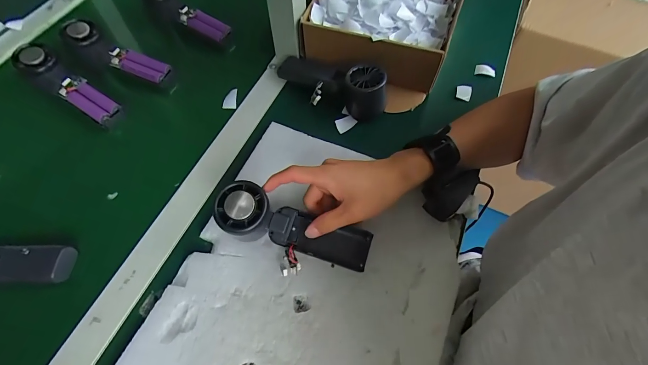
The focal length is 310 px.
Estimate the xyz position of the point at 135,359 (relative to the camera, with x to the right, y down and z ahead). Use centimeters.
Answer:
(-18.0, 16.9, 29.9)

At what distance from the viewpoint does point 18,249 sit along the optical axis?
1.134ft

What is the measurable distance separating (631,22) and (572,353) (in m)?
0.876

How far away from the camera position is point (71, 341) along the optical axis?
1.025ft

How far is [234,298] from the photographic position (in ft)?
1.074

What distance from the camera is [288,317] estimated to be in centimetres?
32.0

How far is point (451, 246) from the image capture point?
351 millimetres

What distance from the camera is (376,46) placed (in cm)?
40.7

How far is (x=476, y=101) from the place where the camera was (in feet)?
1.511

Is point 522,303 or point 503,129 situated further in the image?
point 503,129

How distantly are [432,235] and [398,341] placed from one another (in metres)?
0.118

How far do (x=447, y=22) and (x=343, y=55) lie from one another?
18.9 cm

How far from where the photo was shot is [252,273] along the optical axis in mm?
337

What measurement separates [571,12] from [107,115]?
900 mm

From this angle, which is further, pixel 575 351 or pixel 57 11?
pixel 57 11

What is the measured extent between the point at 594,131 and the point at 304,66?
1.147 ft

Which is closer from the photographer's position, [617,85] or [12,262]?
[617,85]

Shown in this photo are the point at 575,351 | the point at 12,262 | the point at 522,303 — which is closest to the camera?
the point at 575,351

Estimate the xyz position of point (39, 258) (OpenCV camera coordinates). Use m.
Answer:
(-0.315, 0.084, 0.344)

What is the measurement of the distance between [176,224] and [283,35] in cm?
30.1

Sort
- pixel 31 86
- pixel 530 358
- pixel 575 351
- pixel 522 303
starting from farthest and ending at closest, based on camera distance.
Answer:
pixel 31 86 > pixel 522 303 > pixel 530 358 > pixel 575 351

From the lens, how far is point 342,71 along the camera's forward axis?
43.4 cm

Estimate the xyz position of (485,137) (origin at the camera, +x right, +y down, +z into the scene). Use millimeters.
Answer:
(189, -53, 369)
